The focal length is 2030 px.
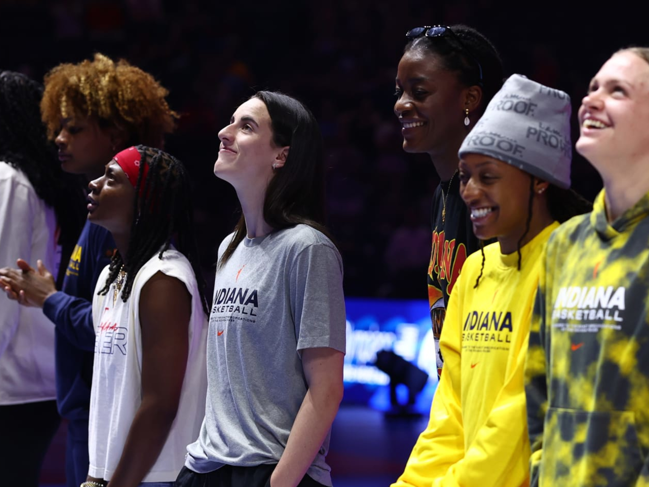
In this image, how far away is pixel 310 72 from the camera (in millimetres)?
24406

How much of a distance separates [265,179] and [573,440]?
2134mm

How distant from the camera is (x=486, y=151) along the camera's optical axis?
470cm

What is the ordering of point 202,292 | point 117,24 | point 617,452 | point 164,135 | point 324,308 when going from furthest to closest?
1. point 117,24
2. point 164,135
3. point 202,292
4. point 324,308
5. point 617,452

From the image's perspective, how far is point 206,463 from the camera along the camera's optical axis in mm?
5556

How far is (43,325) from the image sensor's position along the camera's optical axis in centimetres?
785

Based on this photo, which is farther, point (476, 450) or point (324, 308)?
point (324, 308)

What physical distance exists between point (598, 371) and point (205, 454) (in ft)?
6.05

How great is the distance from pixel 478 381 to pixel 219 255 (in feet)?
5.94

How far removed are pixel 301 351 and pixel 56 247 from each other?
9.86 feet

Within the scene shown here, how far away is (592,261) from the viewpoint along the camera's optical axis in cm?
419

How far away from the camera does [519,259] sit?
15.6 feet

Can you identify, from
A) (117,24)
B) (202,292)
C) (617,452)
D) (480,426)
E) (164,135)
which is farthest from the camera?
(117,24)

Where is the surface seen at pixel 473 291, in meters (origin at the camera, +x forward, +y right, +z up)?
(4.98, 0.36, -0.12)

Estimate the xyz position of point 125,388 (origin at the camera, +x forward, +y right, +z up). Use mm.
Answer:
(6132, -602, -440)

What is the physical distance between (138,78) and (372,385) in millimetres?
10650

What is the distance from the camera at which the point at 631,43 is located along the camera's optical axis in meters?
23.4

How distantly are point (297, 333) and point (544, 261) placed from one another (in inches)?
46.2

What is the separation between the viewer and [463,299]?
5.05 m

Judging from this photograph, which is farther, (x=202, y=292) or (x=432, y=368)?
(x=432, y=368)

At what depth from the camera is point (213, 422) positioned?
18.5 ft

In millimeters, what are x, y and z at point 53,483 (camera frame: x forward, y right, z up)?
(12635, -1689, -1494)

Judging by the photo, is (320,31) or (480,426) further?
(320,31)
